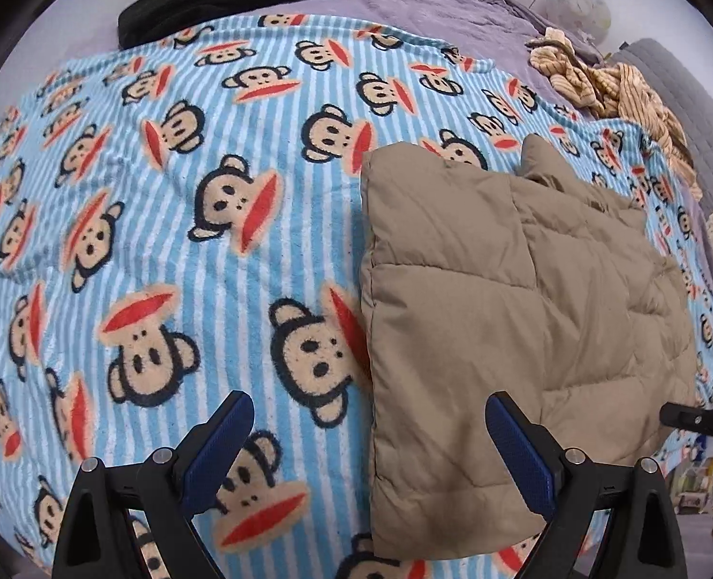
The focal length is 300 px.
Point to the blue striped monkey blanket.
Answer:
[183,250]

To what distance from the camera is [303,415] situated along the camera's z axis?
0.166 metres

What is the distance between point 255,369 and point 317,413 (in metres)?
0.046

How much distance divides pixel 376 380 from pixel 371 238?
0.072 m

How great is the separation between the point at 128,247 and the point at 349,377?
7.36 inches

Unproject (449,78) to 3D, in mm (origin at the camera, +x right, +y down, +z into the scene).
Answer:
(127, -306, 330)

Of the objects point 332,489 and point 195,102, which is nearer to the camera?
point 332,489

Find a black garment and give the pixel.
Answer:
(212, 6)

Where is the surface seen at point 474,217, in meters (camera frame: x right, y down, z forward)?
(0.068, -0.043, 0.160)

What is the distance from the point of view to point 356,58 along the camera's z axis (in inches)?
11.53

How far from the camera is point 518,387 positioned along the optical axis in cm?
13.5

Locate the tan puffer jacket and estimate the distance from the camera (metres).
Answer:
(500, 309), 0.142 metres

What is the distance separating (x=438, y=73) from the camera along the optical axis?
32.9 centimetres

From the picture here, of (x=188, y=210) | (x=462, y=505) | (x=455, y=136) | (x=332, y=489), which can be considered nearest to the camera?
(x=462, y=505)

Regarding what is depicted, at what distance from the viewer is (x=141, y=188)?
18.4 centimetres

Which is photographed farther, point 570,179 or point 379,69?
point 379,69

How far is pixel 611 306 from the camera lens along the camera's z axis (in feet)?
0.519

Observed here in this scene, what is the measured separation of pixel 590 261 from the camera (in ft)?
0.549

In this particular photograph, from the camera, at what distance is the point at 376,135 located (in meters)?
0.252

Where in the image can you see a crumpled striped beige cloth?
(605,88)

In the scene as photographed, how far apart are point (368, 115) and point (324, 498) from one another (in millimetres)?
329
